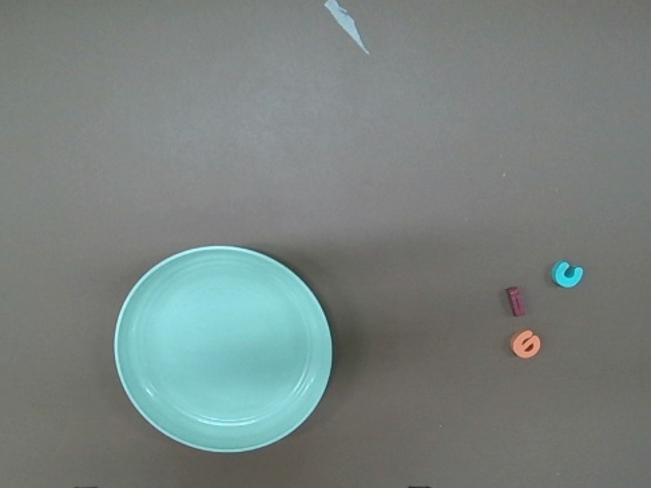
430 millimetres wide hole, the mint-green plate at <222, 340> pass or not Yes.
